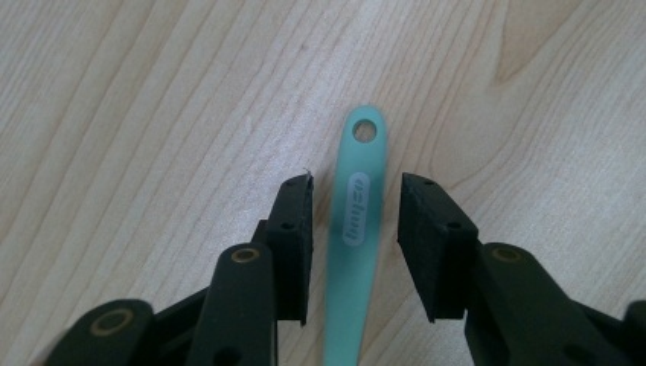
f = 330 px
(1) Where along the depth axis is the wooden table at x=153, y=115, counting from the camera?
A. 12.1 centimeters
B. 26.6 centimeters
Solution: A
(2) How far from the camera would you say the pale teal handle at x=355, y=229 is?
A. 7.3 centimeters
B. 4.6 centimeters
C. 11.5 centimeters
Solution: C
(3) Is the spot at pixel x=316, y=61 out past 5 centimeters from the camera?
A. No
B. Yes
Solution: B
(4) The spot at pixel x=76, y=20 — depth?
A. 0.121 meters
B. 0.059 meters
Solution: A
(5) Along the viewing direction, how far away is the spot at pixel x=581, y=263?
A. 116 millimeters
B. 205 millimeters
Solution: A
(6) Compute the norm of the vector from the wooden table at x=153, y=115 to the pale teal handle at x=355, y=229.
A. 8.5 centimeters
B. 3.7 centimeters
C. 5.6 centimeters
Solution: A
